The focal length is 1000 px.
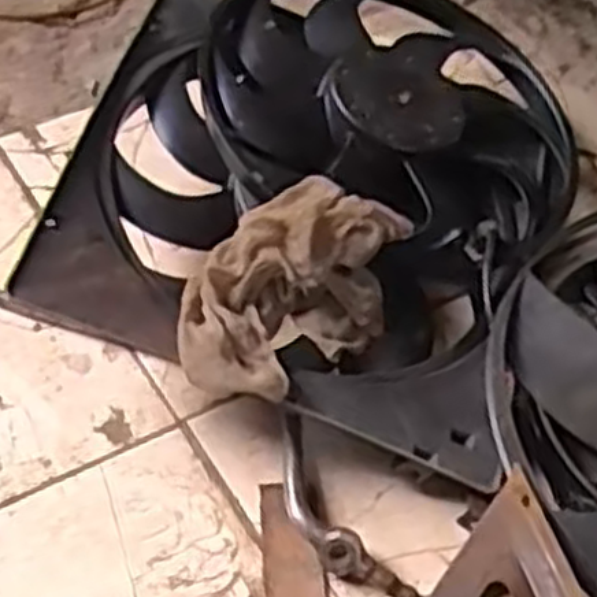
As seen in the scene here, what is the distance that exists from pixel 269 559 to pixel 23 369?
0.274 meters

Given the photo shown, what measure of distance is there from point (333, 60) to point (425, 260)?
206 mm

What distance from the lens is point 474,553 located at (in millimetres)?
734

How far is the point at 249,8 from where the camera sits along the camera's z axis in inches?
38.69

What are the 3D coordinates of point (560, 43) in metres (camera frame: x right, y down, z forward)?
(0.296, -0.288, 1.193)

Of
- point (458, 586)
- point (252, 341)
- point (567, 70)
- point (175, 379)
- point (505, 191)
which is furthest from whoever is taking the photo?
point (567, 70)

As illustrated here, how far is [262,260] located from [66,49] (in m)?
0.452

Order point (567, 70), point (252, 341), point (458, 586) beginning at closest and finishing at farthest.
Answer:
1. point (458, 586)
2. point (252, 341)
3. point (567, 70)

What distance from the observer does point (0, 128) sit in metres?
1.029

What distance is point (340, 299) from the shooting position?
33.51 inches

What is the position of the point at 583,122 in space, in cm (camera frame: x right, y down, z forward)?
(30.4, -18.7, 112.0)

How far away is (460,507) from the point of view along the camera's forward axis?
0.817 m

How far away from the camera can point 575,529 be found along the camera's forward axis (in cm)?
71.7

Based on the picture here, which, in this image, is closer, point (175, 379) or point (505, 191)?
point (175, 379)

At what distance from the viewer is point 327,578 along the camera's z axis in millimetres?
767

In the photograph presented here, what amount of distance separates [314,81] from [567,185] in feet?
0.846

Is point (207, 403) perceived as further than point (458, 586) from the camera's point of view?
Yes

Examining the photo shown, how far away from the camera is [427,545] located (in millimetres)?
800

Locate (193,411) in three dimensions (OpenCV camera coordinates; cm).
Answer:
(-9.1, 9.8, 86.3)

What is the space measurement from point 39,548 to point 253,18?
0.535 meters

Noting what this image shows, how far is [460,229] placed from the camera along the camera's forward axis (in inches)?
36.99

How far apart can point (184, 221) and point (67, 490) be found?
25.5 centimetres

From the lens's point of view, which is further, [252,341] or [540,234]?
[540,234]
